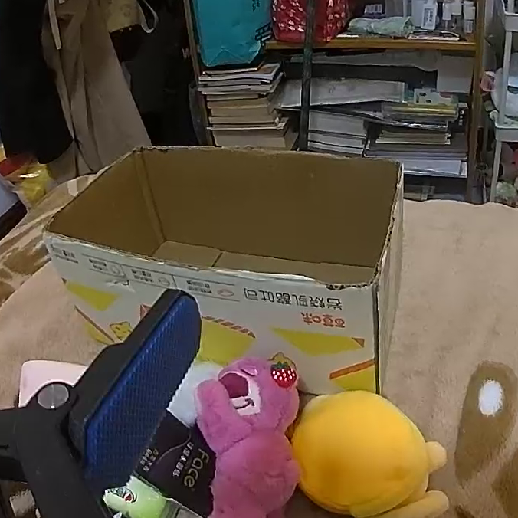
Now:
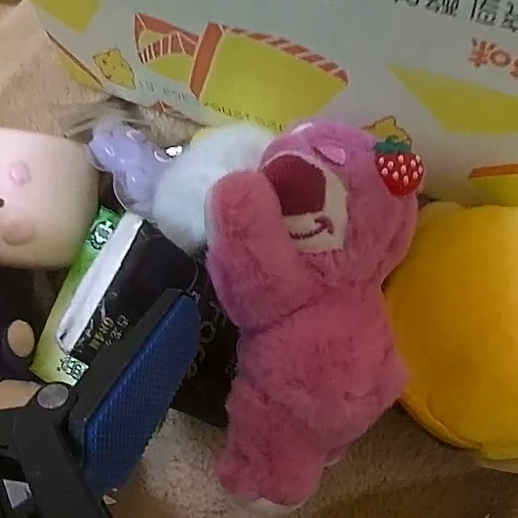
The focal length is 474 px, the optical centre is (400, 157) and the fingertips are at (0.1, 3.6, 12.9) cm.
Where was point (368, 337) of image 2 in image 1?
[276, 451]
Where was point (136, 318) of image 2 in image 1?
[160, 454]
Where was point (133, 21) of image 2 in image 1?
[139, 308]
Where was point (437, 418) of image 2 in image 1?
[324, 498]
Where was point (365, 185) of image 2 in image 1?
[266, 383]
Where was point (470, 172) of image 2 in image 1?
[329, 375]
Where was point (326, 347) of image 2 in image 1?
[256, 453]
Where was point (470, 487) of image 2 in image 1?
out of view
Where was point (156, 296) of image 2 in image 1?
[171, 447]
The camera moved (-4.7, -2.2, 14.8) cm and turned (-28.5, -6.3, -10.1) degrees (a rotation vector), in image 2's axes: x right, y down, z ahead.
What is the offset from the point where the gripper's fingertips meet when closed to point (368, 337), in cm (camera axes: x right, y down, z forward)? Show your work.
Match in image 1: (276, 451)
Lens distortion: too large to triangulate
Estimated depth ≈ 11.6 cm
Right of the camera ≈ -0.8 cm
Down from the camera ≈ 4.6 cm
Offset = (right, down, depth) - fingertips = (-0.8, 4.6, 11.6) - (0.1, 3.6, 12.9) = (-0.9, 1.0, -1.3) cm
Between the fingers? yes
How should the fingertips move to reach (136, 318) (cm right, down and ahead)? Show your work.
Match in image 1: (160, 454)
Lens distortion: too large to triangulate
Estimated depth ≈ 11.0 cm
Right of the camera ≈ -7.2 cm
Down from the camera ≈ 4.4 cm
Offset = (right, down, depth) - fingertips = (-7.2, 4.4, 11.0) - (0.1, 3.6, 12.9) = (-7.3, 0.8, -1.9) cm
Between the fingers? no
